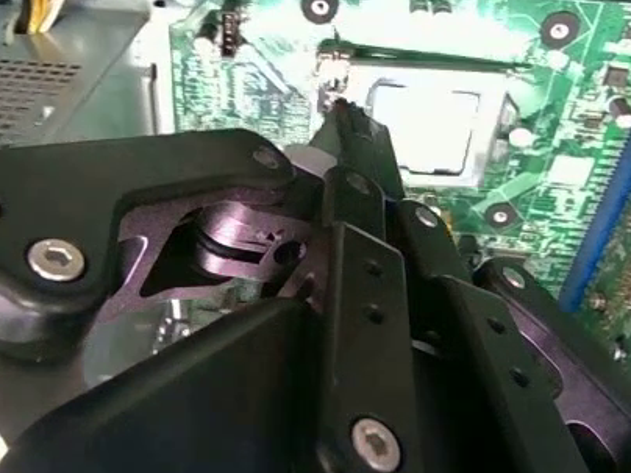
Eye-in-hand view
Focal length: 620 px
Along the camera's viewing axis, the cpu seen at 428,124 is 20.9 centimeters out.
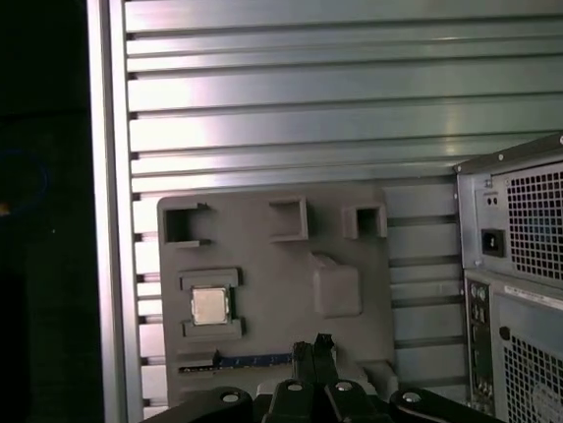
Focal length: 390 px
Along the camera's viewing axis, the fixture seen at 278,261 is 37.6 centimeters out.
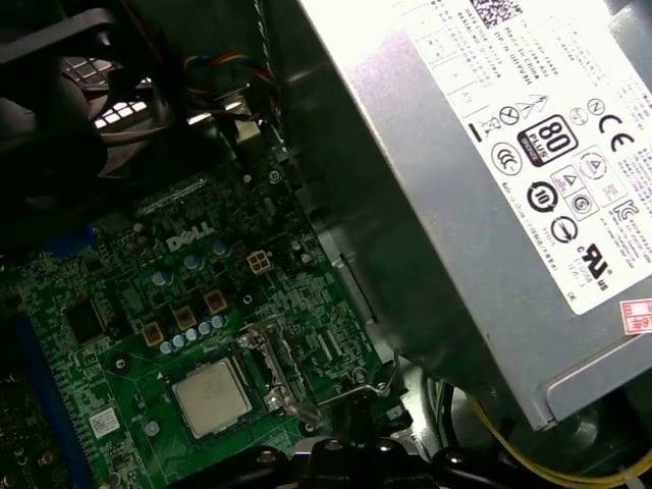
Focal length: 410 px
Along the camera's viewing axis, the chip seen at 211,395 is 20.9 centimeters out.
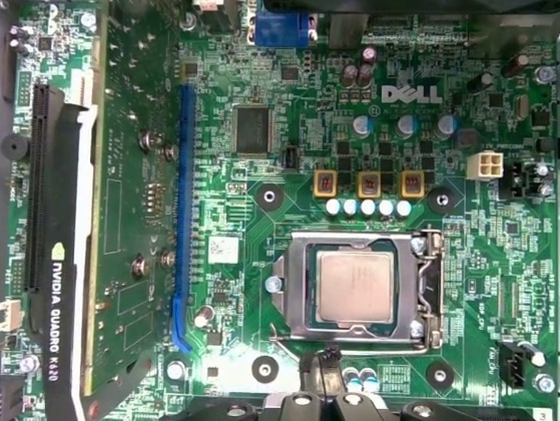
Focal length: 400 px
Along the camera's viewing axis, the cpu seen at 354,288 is 16.7 centimeters out.
